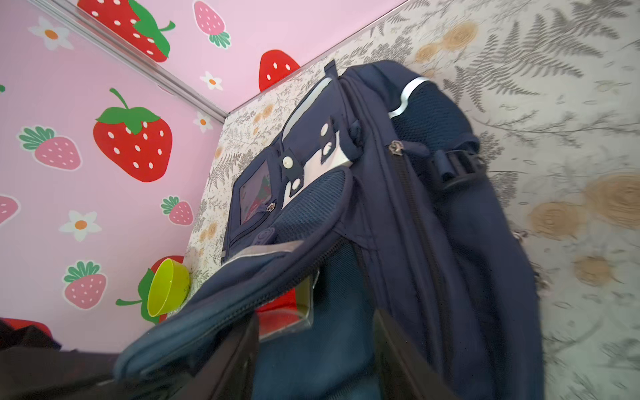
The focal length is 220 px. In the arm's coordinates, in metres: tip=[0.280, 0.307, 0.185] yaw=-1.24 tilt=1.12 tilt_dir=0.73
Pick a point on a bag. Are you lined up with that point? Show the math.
Bag: at (365, 202)
Going straight down, the gripper lands at: (429, 323)
Error right in the image ≈ 0.006 m (measured parallel to the ground, though from here the point appears left of the landing spot)
Error up in the image ≈ 0.072 m
Image right, in the arm's axes = (cos(yaw), sin(yaw)) = (cos(-1.24), sin(-1.24)) = (0.325, -0.946)
Image up, in the arm's axes = (-sin(yaw), cos(yaw)) = (0.946, 0.325)
Move = error right × image right + error up × image up = 0.006 × (0.325, -0.946) + 0.072 × (0.946, 0.325) = (0.070, 0.018) m
Target = tip + move = (0.280, 0.307) + (0.070, 0.018) = (0.350, 0.325) m
Distance to move = √(0.070² + 0.018²) = 0.072 m
Lined up (within 0.02 m)? 0.072 ≥ 0.02, so no
